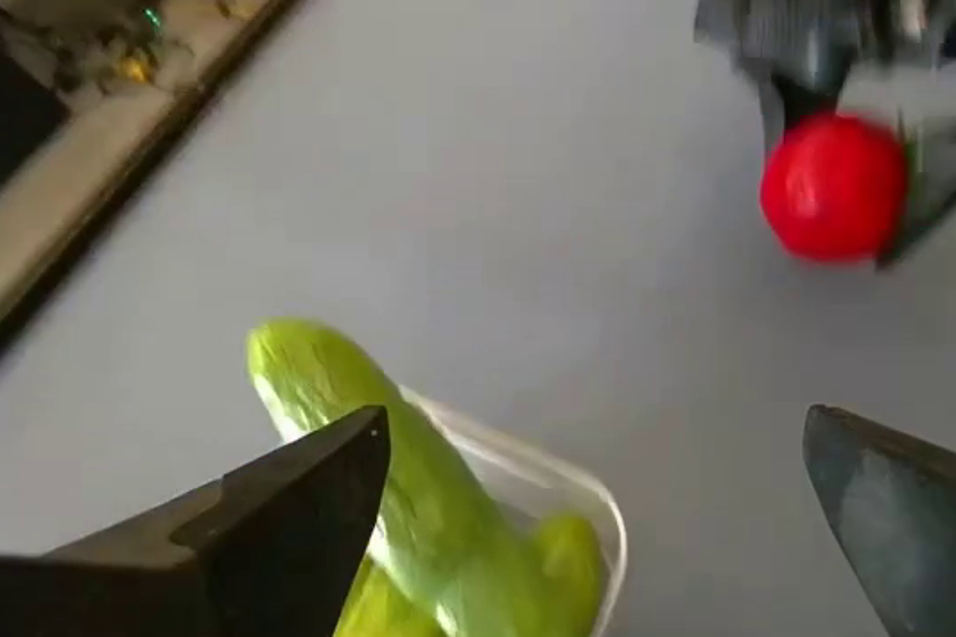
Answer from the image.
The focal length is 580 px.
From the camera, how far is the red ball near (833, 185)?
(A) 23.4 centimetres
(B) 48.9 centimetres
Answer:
A
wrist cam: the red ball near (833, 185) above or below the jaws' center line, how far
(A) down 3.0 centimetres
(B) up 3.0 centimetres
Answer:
B
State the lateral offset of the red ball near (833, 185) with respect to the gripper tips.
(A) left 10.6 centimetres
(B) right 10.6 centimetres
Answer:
B
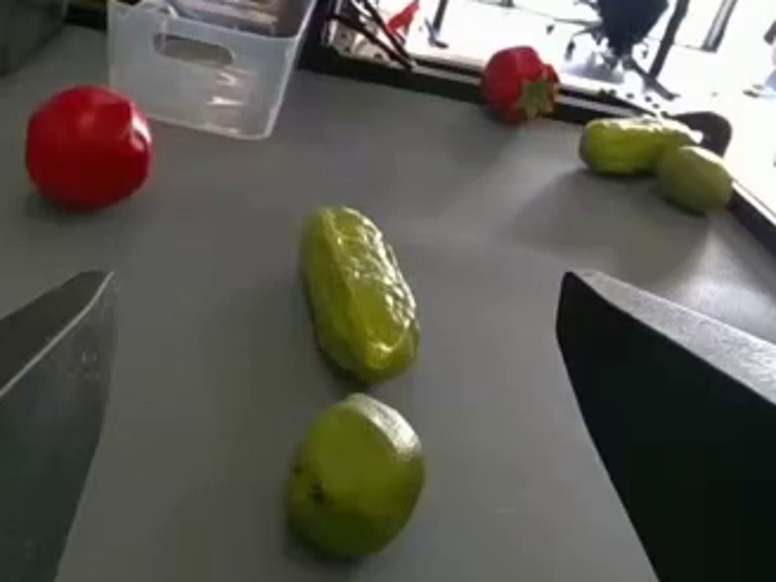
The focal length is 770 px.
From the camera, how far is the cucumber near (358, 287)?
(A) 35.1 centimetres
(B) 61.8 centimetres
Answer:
A
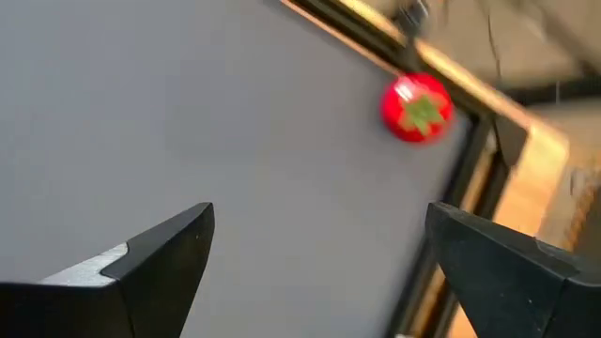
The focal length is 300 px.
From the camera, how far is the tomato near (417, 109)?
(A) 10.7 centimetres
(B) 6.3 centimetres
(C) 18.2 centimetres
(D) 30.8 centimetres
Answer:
D
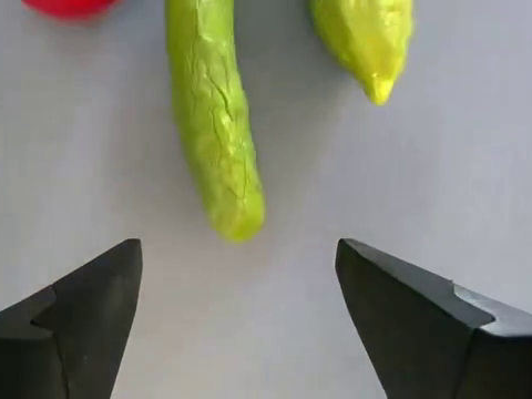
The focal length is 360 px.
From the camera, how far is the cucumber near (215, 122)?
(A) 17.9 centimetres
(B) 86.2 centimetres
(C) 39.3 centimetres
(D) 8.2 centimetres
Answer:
A
